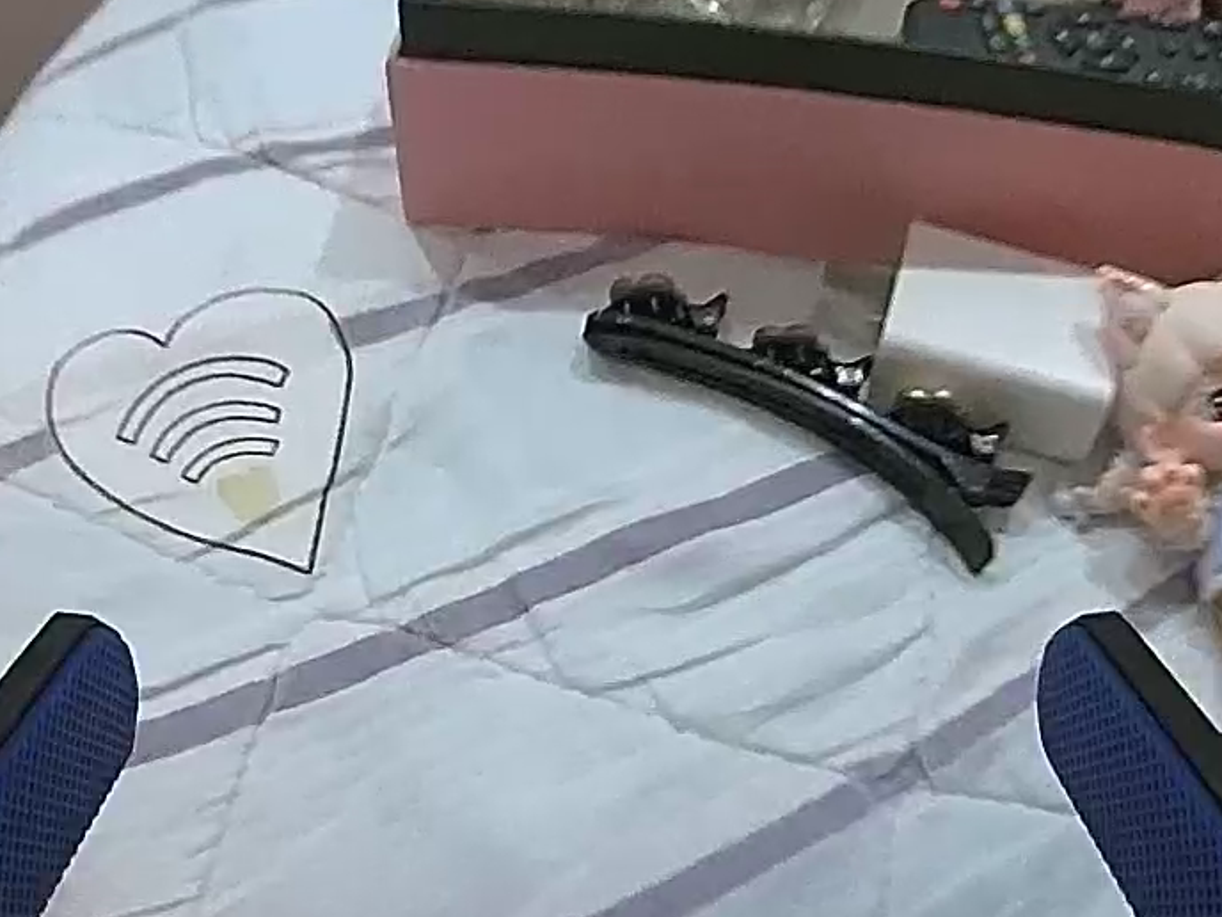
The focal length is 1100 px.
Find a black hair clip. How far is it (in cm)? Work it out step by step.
Location: (924, 450)
Edge pixels: (615, 283), (1004, 509)
Size in pixels = sqrt((1004 - 615)**2 + (509 - 283)**2) = 450 px
Actual size ~ 9.1 cm
Depth = focal length * actual size / size in pixels = 1100 * 9.1 / 450 = 22.2 cm
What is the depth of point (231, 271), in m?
0.234
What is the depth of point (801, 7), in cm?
29.2
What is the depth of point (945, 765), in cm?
17.0
